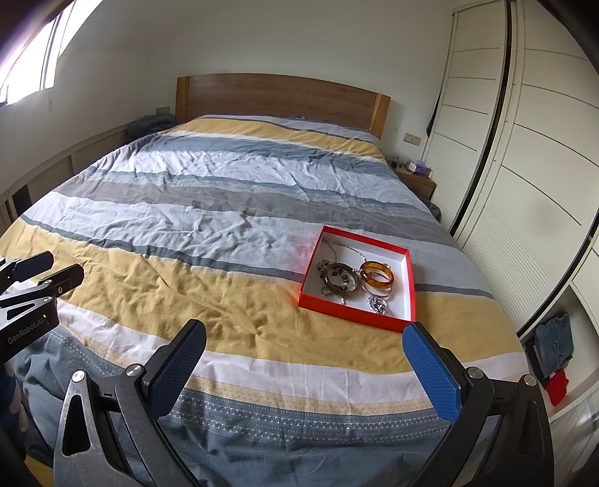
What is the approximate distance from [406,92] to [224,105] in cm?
159.0

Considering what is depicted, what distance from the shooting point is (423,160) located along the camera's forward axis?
1.876 meters

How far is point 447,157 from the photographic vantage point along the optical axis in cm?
149.7

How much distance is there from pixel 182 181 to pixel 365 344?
2.458 ft

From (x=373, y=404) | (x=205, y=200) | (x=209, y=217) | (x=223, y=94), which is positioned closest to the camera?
(x=373, y=404)

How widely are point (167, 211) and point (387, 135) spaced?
6.395 ft

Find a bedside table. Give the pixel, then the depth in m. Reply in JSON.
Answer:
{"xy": [416, 180], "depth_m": 1.673}

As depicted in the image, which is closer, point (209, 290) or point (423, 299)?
point (209, 290)

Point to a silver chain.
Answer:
(358, 252)

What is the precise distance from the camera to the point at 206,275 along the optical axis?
0.398m

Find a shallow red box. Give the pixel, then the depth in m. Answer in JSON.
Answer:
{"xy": [411, 285], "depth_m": 0.417}

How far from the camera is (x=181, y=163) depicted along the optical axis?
2.728ft

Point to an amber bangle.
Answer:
(377, 277)

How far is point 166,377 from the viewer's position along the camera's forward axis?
6.7cm

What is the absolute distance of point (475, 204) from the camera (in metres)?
1.212

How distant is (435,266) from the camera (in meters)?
0.525

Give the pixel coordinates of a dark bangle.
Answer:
(339,280)

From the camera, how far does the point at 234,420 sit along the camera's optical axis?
0.217m

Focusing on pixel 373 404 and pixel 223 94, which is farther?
pixel 223 94

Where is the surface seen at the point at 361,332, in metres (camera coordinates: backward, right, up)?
(-0.355, 0.093, -0.126)

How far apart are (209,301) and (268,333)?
11.5 centimetres

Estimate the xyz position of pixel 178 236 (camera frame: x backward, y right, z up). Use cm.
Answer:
(-46.1, -28.3, 4.3)
